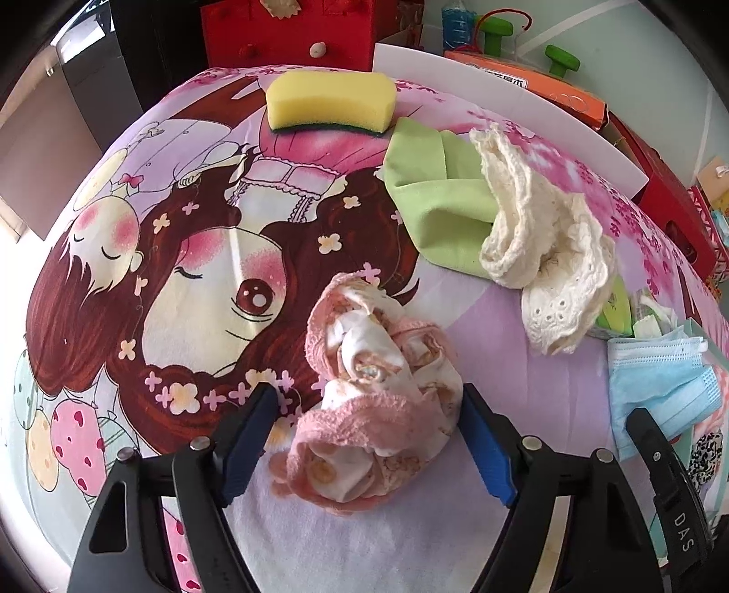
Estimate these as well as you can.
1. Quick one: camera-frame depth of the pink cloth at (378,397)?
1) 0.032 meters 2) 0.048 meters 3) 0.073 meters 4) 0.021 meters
3) 0.073 meters
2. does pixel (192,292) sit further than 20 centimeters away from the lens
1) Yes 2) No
2) No
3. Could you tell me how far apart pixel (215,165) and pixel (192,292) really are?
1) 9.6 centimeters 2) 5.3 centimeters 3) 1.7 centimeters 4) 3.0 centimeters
1) 9.6 centimeters
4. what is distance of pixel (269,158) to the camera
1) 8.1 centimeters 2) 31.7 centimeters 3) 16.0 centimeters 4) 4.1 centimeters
3) 16.0 centimeters
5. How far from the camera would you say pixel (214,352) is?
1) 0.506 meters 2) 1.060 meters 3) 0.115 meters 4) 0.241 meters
3) 0.115 meters
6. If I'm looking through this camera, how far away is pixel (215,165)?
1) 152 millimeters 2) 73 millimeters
1) 152 millimeters
